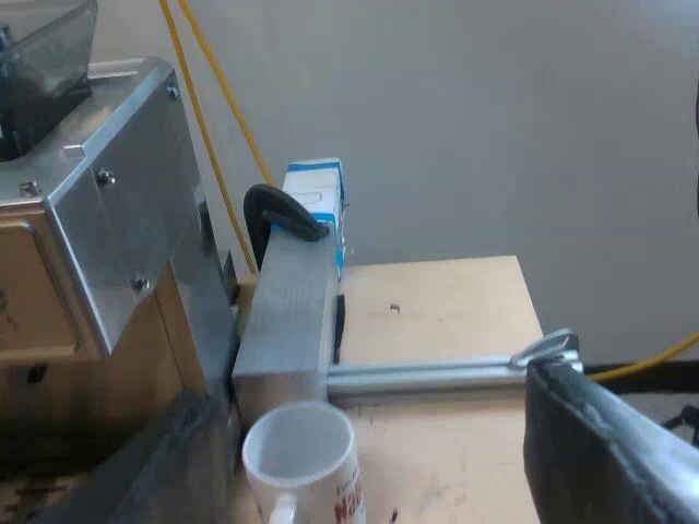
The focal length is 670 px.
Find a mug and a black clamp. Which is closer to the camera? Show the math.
Mug: at (299, 460), depth ≈ 53.7 cm
Black clamp: at (284, 213), depth ≈ 76.8 cm
Depths: 53.7 < 76.8
Answer: mug
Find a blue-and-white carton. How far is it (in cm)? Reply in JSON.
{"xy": [317, 207], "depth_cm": 80.5}
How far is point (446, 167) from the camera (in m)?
1.373
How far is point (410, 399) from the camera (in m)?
0.642
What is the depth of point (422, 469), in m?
0.574
